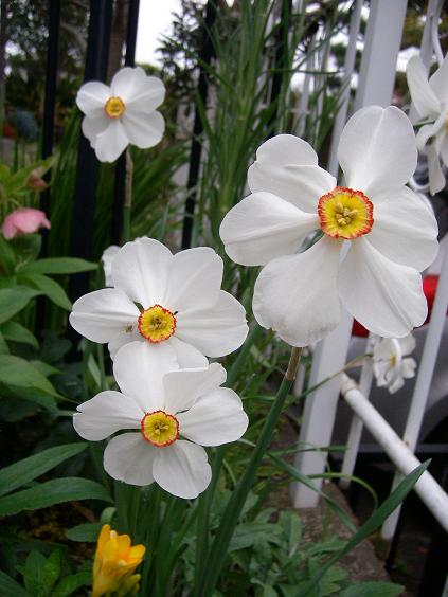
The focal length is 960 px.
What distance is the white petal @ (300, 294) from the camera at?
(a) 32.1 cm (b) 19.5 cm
(a) 32.1 cm
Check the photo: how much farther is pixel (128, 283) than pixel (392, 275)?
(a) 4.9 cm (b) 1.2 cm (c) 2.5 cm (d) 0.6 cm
(a) 4.9 cm
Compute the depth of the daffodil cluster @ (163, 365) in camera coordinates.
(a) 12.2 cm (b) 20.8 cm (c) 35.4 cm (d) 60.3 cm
(c) 35.4 cm
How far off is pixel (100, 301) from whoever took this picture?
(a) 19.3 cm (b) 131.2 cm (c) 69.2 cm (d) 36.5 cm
(d) 36.5 cm
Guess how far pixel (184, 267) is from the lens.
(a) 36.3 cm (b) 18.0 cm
(a) 36.3 cm
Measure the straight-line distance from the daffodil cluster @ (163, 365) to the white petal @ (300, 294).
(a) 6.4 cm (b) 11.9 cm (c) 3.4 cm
(a) 6.4 cm
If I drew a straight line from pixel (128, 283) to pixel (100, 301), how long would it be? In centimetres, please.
1.4 cm
